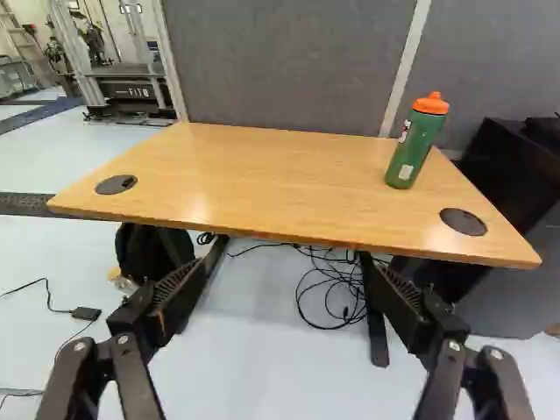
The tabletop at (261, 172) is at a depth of 58.9 cm.
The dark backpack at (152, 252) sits 82.5 cm from the camera.
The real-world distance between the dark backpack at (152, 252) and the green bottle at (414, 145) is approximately 92.9 cm.
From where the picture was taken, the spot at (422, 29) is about 63.7 cm away.
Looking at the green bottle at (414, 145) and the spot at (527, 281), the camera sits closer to the green bottle at (414, 145).
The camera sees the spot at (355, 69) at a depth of 73.3 cm.
